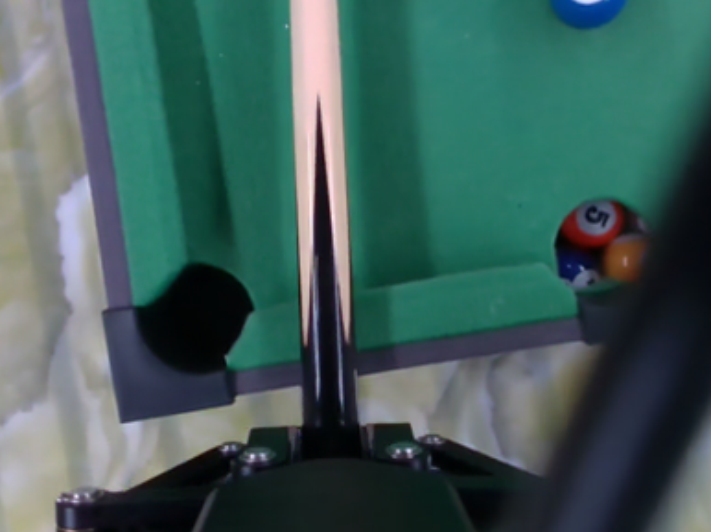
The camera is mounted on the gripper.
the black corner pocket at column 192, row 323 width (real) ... 4 cm
